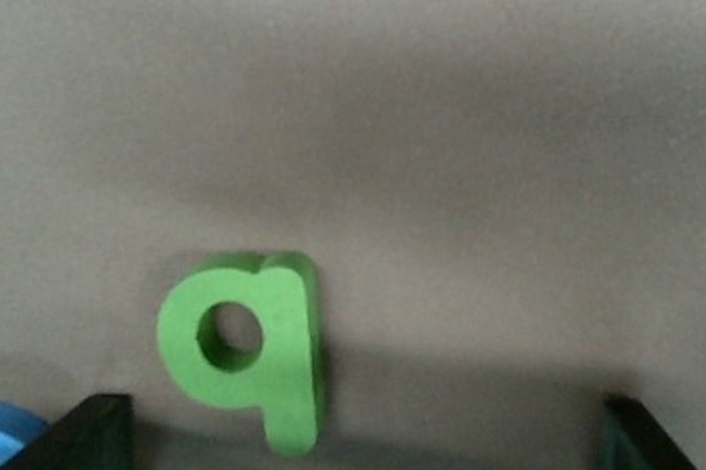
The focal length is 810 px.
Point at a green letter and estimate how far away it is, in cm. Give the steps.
Position in the image: (277, 376)
Edge pixels: (162, 354), (319, 354)
Size in pixels = 319 - 162 = 157 px
Actual size ~ 2.4 cm
Depth = focal length * actual size / size in pixels = 810 * 2.4 / 157 = 12.4 cm
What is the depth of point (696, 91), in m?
0.13
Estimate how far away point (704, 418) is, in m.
0.14
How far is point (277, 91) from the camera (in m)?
0.12
